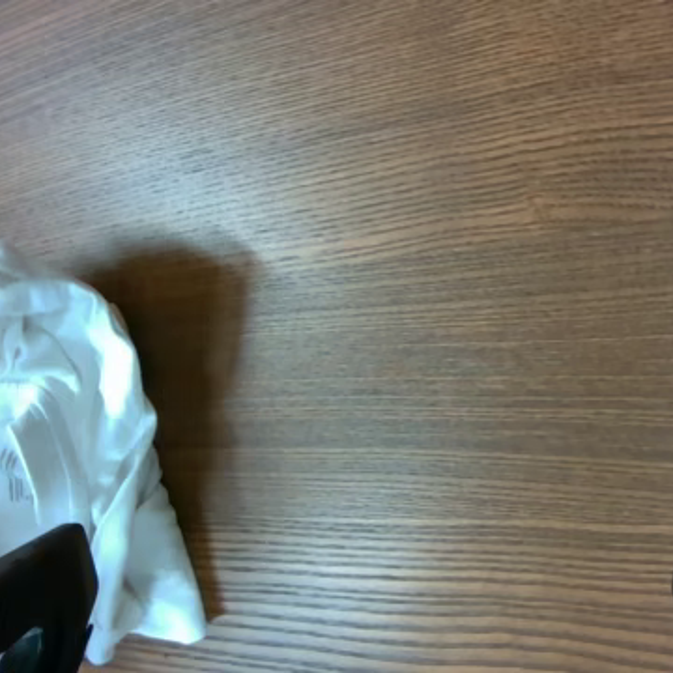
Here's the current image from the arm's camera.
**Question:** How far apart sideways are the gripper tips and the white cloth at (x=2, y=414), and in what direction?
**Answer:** Left: 158 mm.

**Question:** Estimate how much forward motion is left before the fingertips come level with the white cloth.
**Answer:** Roughly 132 mm.

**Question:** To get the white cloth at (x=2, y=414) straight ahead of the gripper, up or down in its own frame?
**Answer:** Down.

